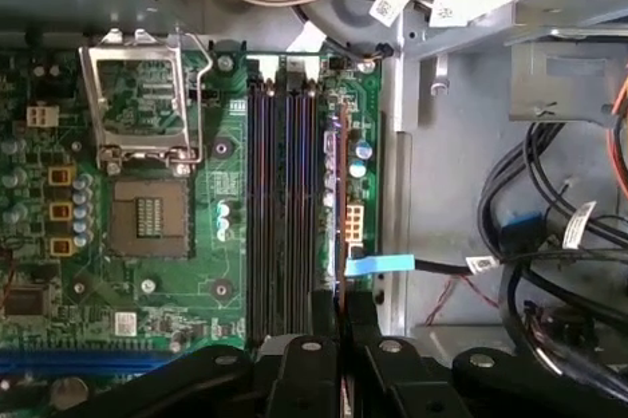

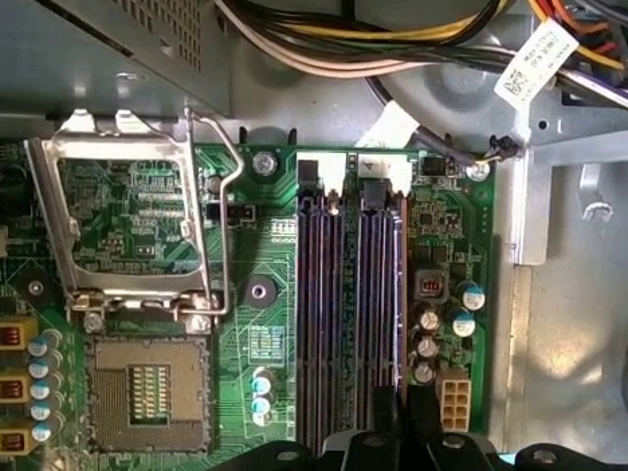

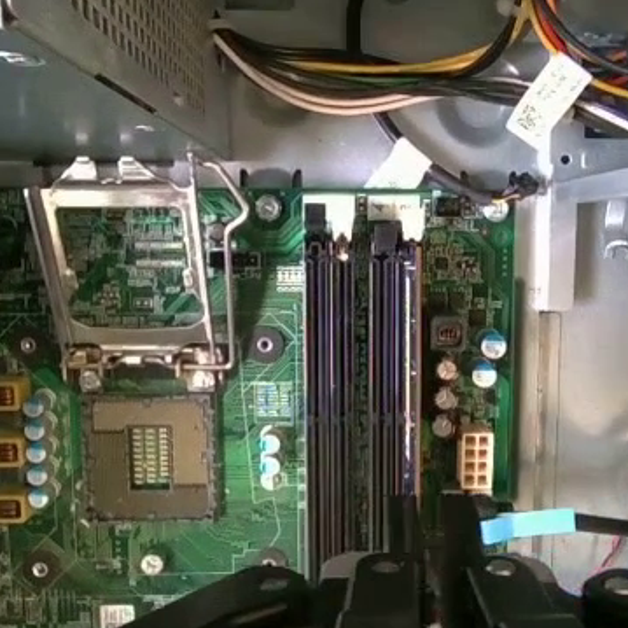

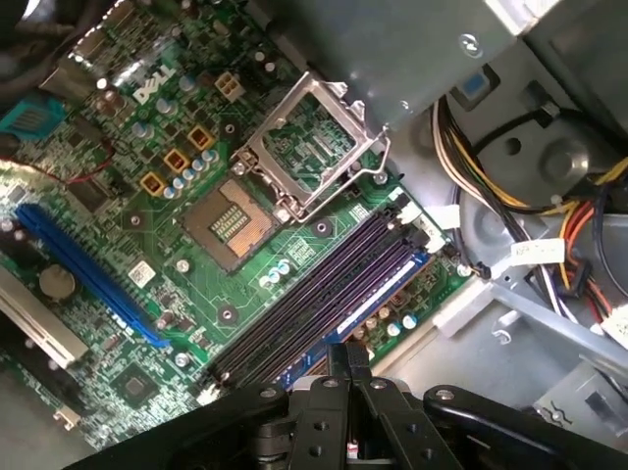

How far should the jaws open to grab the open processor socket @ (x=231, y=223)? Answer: About 4.1 centimeters.
